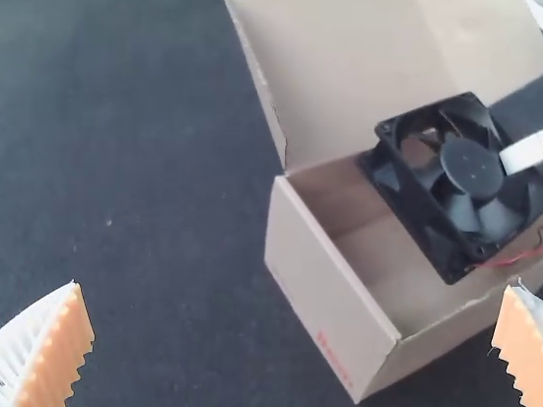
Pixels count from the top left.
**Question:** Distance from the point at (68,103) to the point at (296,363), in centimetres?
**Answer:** 33.1 cm

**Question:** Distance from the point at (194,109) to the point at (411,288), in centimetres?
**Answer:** 25.7 cm

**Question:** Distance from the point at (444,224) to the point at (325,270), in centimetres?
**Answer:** 7.2 cm

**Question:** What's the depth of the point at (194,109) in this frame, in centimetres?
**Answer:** 50.1 cm

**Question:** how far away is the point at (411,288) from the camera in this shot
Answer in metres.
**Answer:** 0.390 m

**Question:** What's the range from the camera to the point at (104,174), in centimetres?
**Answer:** 43.4 cm

